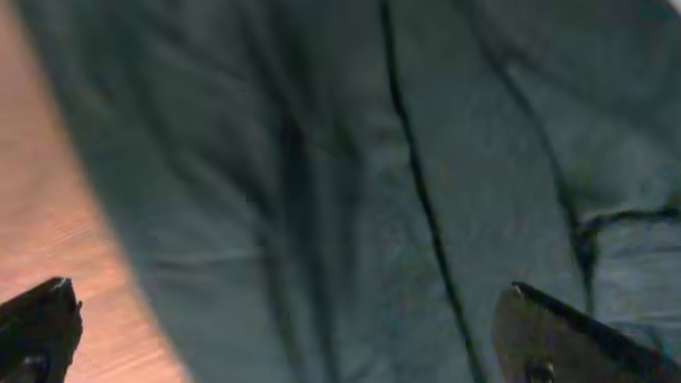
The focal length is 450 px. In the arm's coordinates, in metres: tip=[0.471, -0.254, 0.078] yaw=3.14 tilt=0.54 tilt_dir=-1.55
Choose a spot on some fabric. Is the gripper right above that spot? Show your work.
Fabric: at (394, 102)
Going straight down, the gripper lands at: (288, 248)
Offset right in the picture ≈ 0.045 m
Offset up in the picture ≈ 0.061 m
Picture right, in the arm's axes = (cos(yaw), sin(yaw)) = (cos(3.14), sin(3.14)) = (-1.000, 0.002)
Picture up, in the arm's axes = (-sin(yaw), cos(yaw)) = (-0.002, -1.000)
Move = offset right * picture right + offset up * picture up = 0.045 * (-1.000, 0.002) + 0.061 * (-0.002, -1.000) = (-0.045, -0.061) m
New position = tip + move = (0.471, -0.254) + (-0.045, -0.061) = (0.426, -0.315) m
Length of the move = sqrt((-0.045)^2 + (-0.061)^2) = 0.076 m
Lined up (within 0.02 m)? 0.076 >= 0.02, so no
